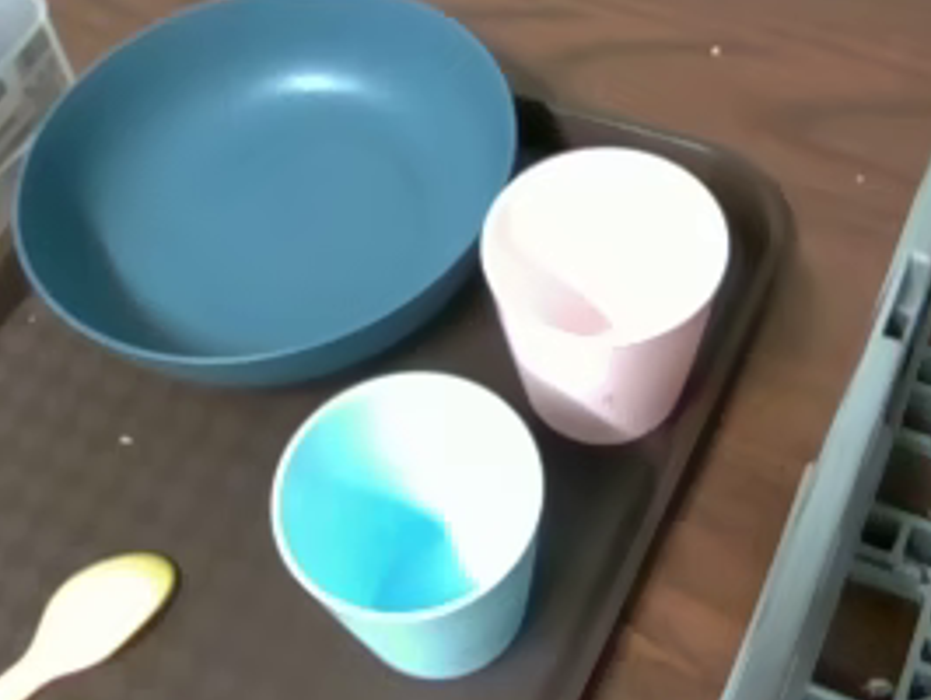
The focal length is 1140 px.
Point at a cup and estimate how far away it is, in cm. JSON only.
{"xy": [603, 229], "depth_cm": 37.9}
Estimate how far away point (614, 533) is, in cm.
39.0
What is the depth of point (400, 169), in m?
0.49
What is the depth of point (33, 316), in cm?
47.9
